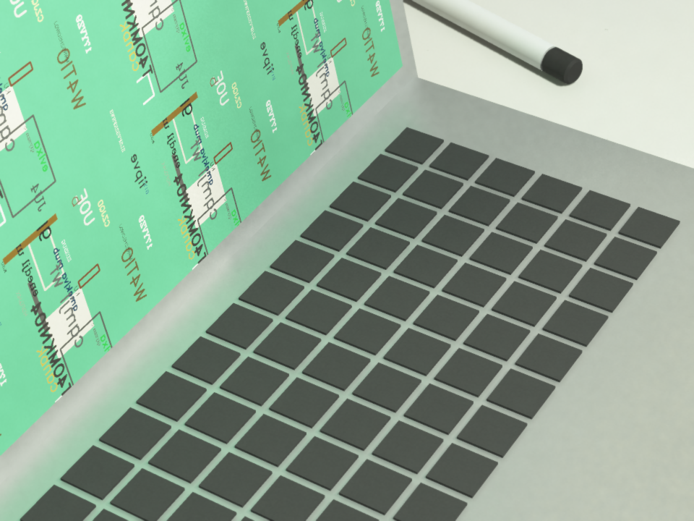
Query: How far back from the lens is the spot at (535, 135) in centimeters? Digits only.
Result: 67.8
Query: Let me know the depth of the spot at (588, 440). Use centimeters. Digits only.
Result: 55.9
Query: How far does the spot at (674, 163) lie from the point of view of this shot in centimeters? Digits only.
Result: 66.3
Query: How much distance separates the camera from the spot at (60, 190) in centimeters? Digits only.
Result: 55.1
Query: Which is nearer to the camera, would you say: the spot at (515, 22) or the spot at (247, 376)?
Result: spot at (247, 376)
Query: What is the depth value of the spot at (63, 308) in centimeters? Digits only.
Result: 56.2
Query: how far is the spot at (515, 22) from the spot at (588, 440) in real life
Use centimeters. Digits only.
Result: 25.2
